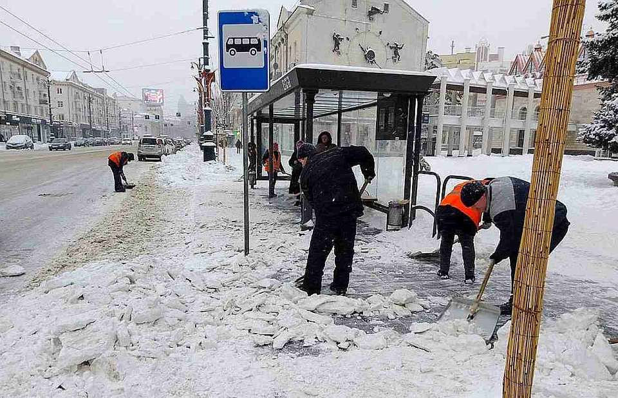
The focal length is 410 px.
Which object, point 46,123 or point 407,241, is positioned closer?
point 407,241

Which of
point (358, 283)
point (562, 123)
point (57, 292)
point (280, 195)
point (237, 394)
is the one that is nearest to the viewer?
point (562, 123)

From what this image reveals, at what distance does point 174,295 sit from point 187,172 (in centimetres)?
1409

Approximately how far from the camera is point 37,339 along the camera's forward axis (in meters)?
3.03

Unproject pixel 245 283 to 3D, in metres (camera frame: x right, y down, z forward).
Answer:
(-0.68, 0.91, 4.41)

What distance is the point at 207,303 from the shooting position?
3.86 metres

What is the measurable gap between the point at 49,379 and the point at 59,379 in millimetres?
68

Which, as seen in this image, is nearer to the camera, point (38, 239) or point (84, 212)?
point (38, 239)

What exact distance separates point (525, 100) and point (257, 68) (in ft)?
126

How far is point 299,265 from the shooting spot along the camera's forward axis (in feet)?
17.2

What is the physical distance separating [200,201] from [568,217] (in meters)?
8.24

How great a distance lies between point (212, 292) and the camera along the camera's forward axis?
4203 mm

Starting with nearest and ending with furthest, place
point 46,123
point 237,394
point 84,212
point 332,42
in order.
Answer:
point 237,394 < point 84,212 < point 332,42 < point 46,123

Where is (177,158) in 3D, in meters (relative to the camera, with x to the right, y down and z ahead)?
(-9.04, -2.76, 28.06)

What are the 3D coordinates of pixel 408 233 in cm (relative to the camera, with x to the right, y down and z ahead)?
(167, 58, 685)

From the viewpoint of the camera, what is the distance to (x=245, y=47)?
4.97 metres

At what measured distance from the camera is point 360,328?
354 cm

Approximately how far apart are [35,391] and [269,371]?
1440mm

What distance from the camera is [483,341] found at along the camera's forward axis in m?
3.10

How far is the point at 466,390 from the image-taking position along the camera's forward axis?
8.30 ft

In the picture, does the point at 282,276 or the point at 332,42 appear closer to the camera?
the point at 282,276

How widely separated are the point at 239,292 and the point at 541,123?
328cm

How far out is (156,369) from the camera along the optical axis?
278cm
